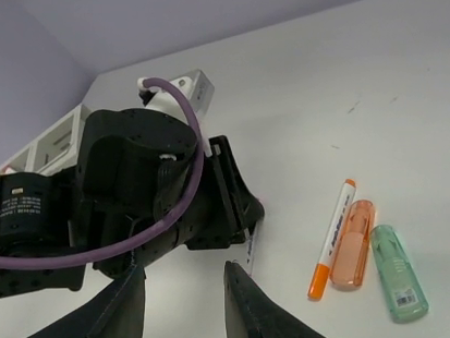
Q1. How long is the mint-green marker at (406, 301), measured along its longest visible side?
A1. Roughly 8.3 centimetres

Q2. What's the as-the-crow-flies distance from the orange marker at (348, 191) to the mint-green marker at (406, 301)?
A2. Roughly 12.9 centimetres

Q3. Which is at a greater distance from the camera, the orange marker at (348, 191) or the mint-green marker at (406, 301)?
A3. The orange marker

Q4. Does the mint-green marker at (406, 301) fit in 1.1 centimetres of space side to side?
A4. No

